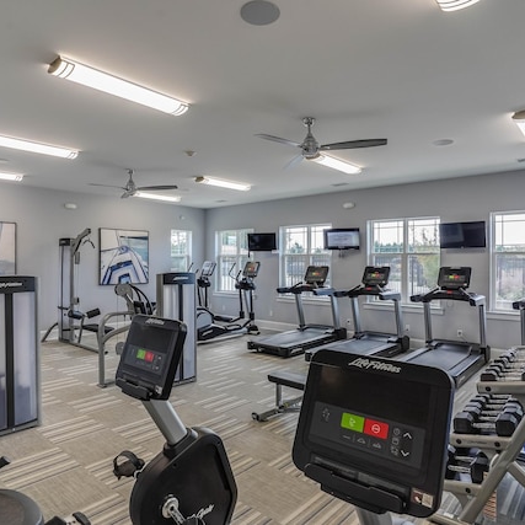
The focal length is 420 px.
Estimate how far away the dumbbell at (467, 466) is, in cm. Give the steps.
Endpoints: (446, 463), (488, 468)
Physical span ≈ 24.5 cm
Span in the image = √((488 - 446)² + (468 - 463)²) = 42 px
Depth = focal length · physical span / span in the image = 420 · 24.5 / 42 = 245.0 cm
